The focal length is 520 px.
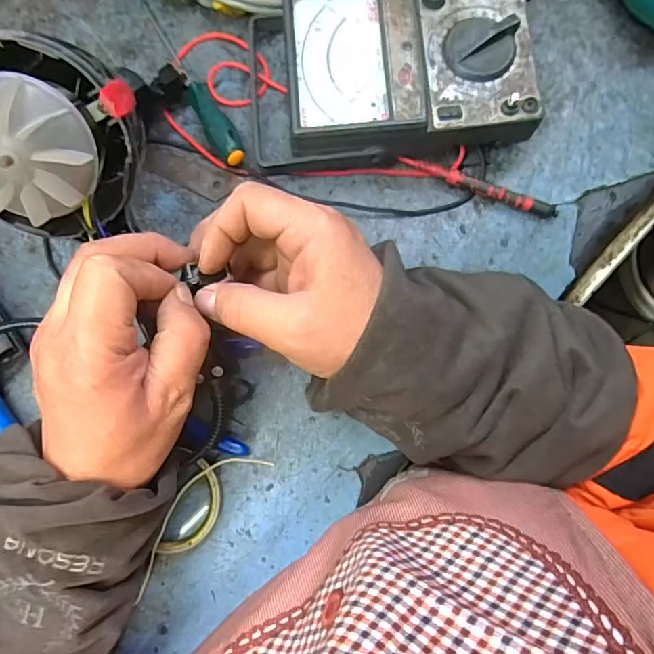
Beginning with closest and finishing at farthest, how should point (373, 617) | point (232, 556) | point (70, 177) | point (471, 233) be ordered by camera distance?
1. point (373, 617)
2. point (70, 177)
3. point (232, 556)
4. point (471, 233)

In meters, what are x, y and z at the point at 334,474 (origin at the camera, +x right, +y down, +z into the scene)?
(0.005, 0.101, 0.347)

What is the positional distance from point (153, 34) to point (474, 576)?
44.2cm

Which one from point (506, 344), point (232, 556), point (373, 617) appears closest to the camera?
point (373, 617)

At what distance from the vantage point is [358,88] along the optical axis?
35.3 centimetres

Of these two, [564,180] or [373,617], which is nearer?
[373,617]

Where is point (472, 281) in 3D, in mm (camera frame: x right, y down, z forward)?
(84, -26, 305)

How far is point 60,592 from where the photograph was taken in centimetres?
23.8

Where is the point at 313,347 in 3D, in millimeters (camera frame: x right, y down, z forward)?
(-7, 10, 256)

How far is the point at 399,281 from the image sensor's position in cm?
26.6

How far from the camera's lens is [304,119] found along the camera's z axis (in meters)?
0.346

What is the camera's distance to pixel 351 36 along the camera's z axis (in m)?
0.359

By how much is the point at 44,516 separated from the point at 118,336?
9.3 cm

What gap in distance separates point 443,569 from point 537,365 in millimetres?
116

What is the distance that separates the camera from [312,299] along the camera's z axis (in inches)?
10.08

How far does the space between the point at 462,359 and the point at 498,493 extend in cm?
7.6

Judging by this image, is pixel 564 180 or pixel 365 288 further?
pixel 564 180

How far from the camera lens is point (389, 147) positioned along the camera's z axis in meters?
0.358

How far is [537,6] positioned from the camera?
16.10 inches

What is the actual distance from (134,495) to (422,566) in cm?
14.0

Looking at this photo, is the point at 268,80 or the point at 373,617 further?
the point at 268,80

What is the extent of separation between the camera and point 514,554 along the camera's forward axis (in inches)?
8.96

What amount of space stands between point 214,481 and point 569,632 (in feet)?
0.736
